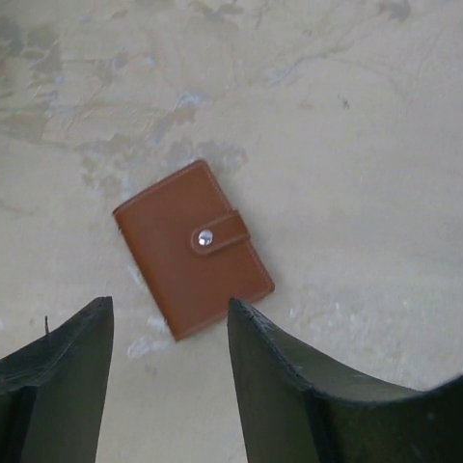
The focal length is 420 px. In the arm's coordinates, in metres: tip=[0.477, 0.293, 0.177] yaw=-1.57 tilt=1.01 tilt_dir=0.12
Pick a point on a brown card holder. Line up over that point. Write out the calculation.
Brown card holder: at (183, 229)
Where the gripper would land: (212, 313)
Offset right in the image ≈ -0.018 m
Offset up in the image ≈ 0.057 m
Image right, in the arm's axes = (cos(yaw), sin(yaw)) = (cos(-1.57), sin(-1.57)) = (0.001, -1.000)
Image up, in the arm's axes = (-sin(yaw), cos(yaw)) = (1.000, 0.001)
Move = offset right · image right + offset up · image up = -0.018 · (0.001, -1.000) + 0.057 · (1.000, 0.001) = (0.057, 0.018) m
Target = tip + move = (0.477, 0.293) + (0.057, 0.018) = (0.534, 0.311) m
Length of the move = √(0.057² + 0.018²) = 0.060 m
Lined up before moving (within 0.02 m)? 0.060 ≥ 0.02, so no
